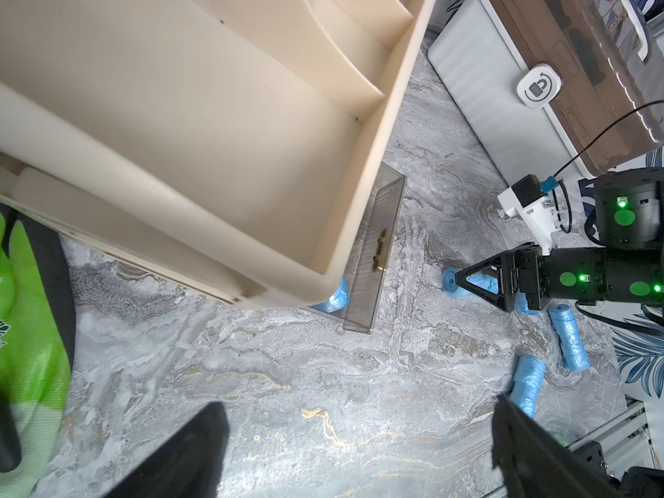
**Measuring the green work glove at pixel [28, 373]'s sideways offset from the gripper along the camera's right-to-left axis, is it negative or positive? Return JSON.**
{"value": "positive"}

**Poking the beige organizer at pixel [205, 118] so it moves toward the image's vertical centre line: right or left side? Return JSON.**
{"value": "left"}

